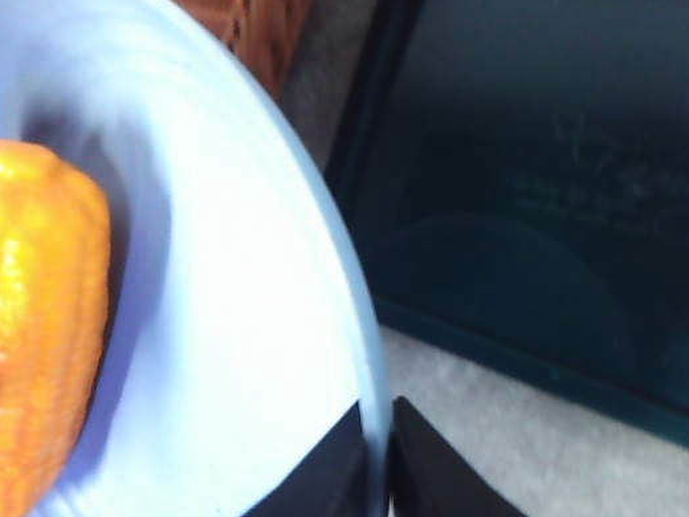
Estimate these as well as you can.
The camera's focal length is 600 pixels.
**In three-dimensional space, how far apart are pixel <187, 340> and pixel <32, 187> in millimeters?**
56 mm.

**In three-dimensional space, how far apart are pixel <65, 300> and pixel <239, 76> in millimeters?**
88 mm.

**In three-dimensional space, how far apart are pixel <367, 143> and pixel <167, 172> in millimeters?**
132 mm.

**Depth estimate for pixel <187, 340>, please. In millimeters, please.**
172 mm.

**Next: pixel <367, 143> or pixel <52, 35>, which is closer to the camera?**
Pixel <52, 35>.

